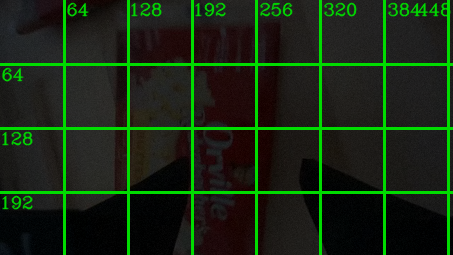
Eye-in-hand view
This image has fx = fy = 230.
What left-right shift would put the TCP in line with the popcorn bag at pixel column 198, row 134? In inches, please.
1.0 in to the left
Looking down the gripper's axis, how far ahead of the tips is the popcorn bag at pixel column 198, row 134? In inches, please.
0.9 in
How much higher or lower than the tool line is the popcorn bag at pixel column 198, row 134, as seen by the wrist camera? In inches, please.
0.4 in up
